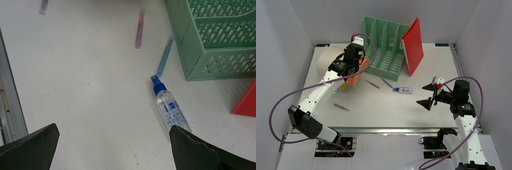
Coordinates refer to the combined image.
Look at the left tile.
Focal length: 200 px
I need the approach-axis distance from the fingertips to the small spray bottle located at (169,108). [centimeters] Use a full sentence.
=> The axial distance from the jaws to the small spray bottle located at (169,108) is 13.8 cm.
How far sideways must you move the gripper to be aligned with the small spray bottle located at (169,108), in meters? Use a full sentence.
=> The lateral offset of the small spray bottle located at (169,108) from the gripper fingertips is 0.090 m right.
